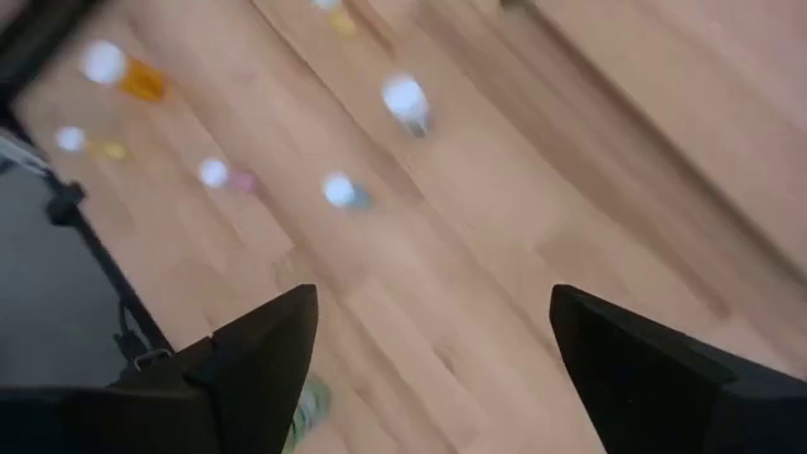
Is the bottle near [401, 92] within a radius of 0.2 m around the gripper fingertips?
No
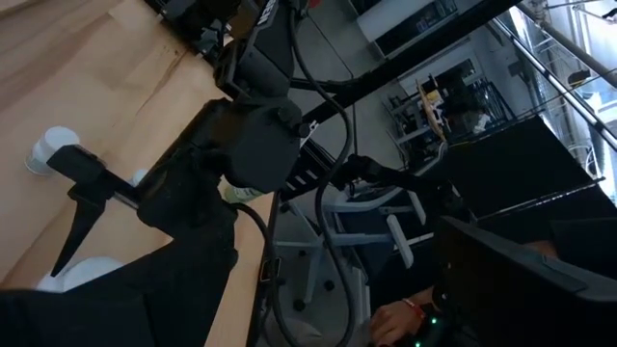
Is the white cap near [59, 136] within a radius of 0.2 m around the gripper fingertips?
No
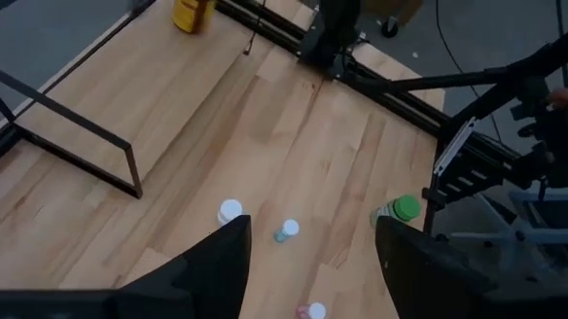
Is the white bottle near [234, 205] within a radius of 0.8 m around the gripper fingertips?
Yes
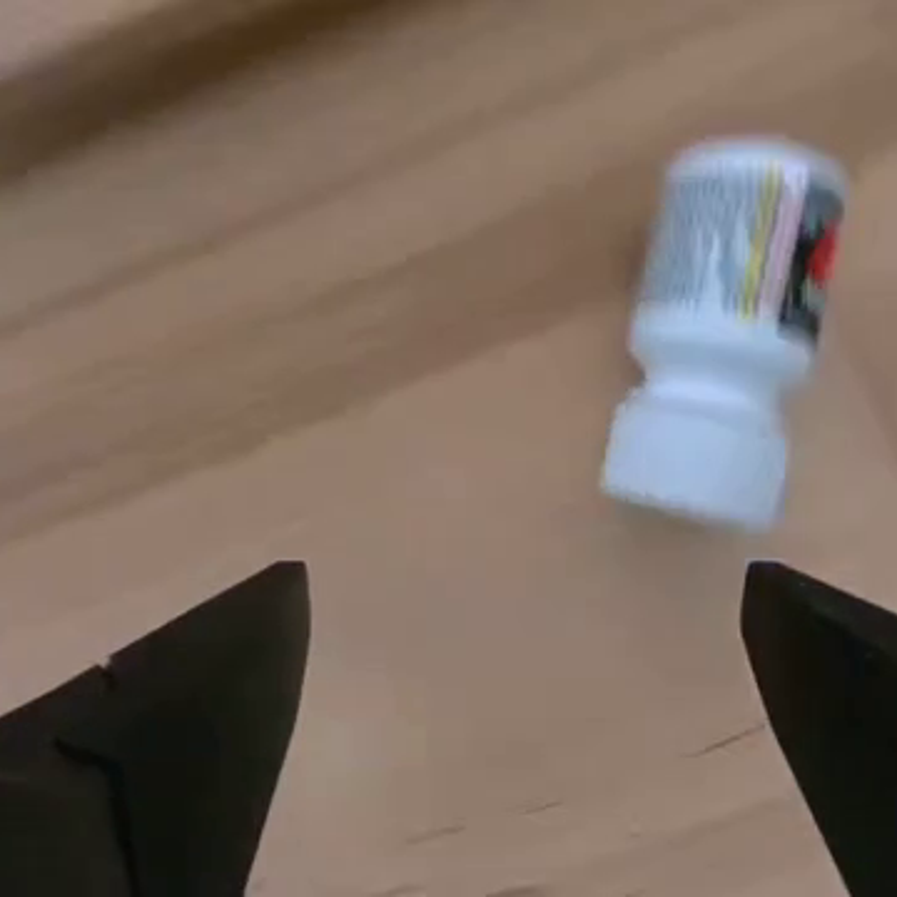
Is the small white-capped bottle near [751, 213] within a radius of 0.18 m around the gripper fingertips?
Yes
